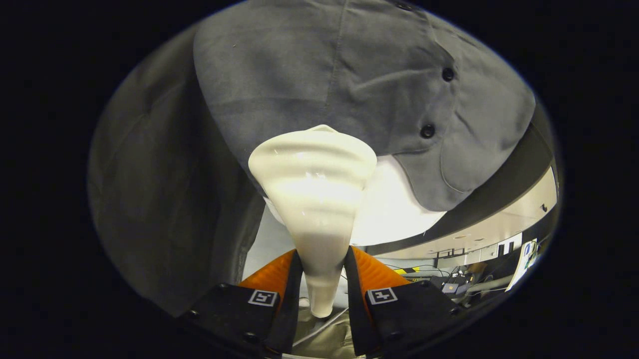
Pixel (260, 110) and the grey buttoned shirt near (324, 75) differ in depth, and the closer of them is the grey buttoned shirt near (324, 75).
Between pixel (452, 186) and pixel (370, 261), the one lying at greater depth is pixel (452, 186).
Pixel (385, 80) is at a depth of 0.095 m.
Behind pixel (364, 272), at a greater camera distance, sits pixel (415, 116), by 0.021 m.
Pixel (354, 77) and the grey buttoned shirt near (324, 75) are 0.023 m apart.
Measured from the camera, pixel (354, 77) is 0.098 m away.
